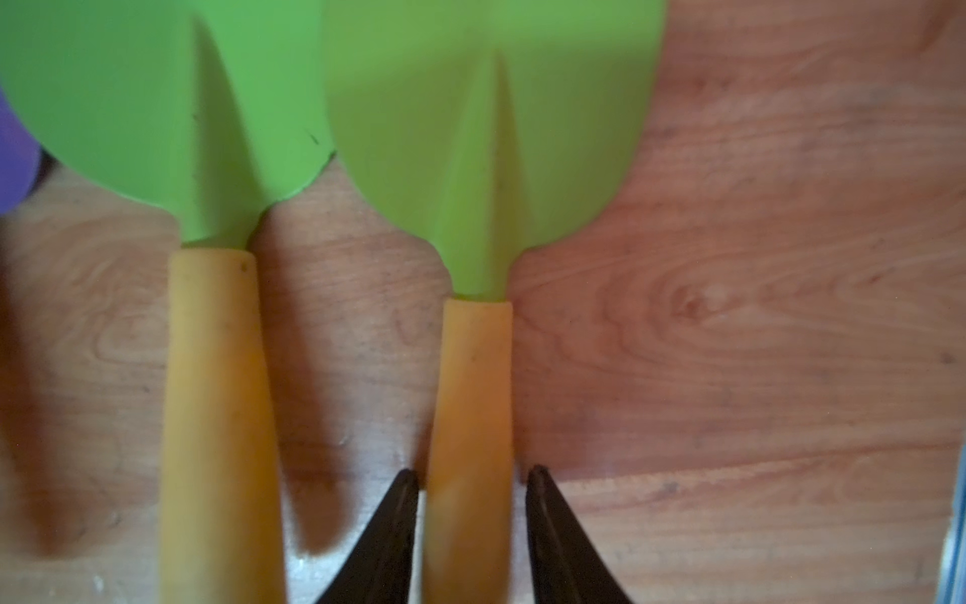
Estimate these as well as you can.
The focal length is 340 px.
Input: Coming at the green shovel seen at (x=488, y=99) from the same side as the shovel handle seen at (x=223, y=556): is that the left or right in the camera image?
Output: left
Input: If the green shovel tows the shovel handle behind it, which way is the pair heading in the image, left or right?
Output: right
